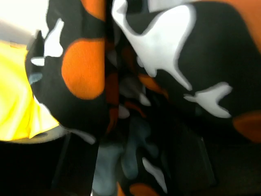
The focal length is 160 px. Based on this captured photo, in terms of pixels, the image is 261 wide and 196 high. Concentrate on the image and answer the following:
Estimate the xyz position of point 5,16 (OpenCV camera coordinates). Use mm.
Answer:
(-305, -172, 370)

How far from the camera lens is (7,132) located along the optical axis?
0.981 ft

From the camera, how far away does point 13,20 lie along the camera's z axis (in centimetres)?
38.0

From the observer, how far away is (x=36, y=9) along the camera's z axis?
32.9cm

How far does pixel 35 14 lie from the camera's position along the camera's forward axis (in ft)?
1.126

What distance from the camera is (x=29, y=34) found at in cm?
41.9

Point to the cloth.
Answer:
(81, 65)

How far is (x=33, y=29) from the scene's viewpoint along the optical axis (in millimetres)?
395

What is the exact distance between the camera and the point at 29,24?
38.3 centimetres

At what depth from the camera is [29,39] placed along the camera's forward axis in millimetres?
439
